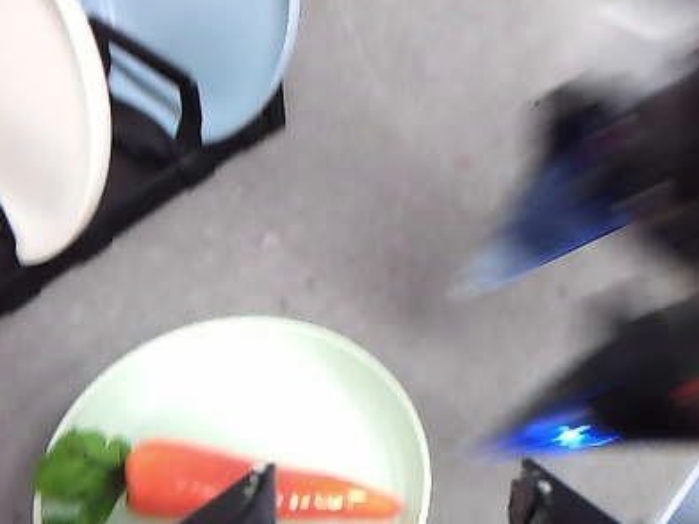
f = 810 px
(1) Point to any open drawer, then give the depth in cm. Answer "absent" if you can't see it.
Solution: absent
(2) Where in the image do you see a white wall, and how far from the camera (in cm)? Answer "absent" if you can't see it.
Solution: absent
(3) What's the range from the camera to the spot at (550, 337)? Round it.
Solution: Depth: 50 centimetres.
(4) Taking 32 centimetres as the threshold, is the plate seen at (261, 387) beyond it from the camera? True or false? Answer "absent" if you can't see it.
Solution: True
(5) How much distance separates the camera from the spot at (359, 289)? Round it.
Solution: Roughly 52 centimetres from the viewpoint.
